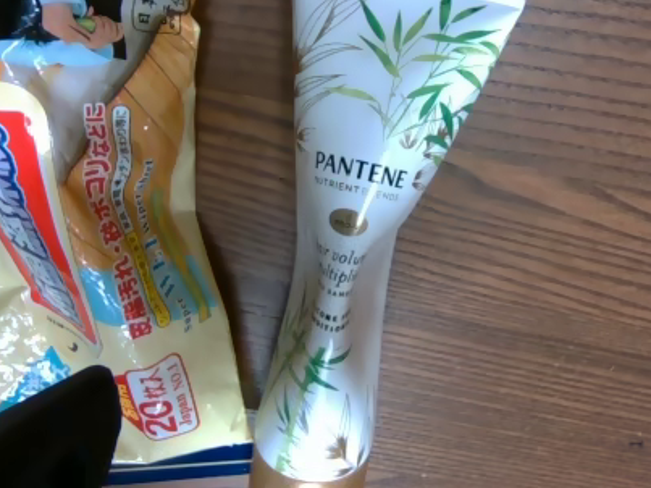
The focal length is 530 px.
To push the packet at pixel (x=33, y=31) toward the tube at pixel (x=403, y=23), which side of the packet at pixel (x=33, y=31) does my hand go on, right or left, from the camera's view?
left
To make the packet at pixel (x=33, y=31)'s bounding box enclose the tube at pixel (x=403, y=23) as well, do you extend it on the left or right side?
right
